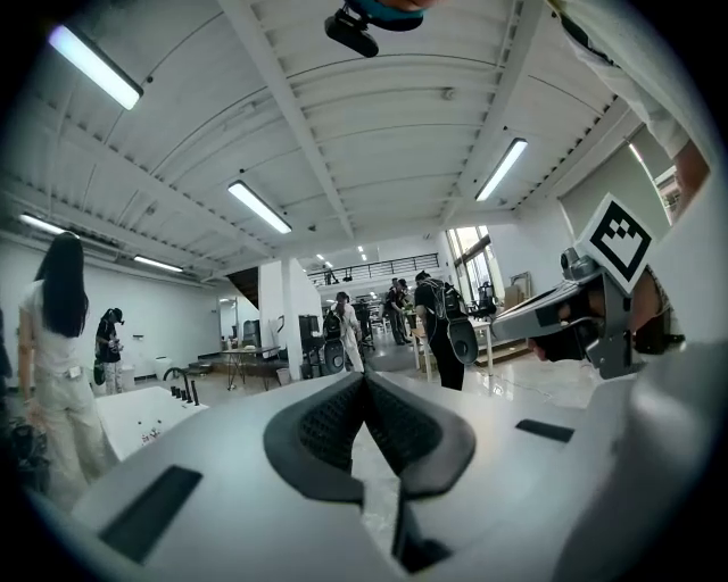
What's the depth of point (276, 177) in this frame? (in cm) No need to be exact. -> Its depth is about 176 cm.
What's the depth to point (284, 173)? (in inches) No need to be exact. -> Maybe 68 in.
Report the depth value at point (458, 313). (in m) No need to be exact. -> Close to 1.82 m.
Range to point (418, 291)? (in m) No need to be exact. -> Its depth is about 2.04 m.
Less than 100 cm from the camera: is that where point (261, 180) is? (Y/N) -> N
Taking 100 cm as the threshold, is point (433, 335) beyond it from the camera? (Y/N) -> Y
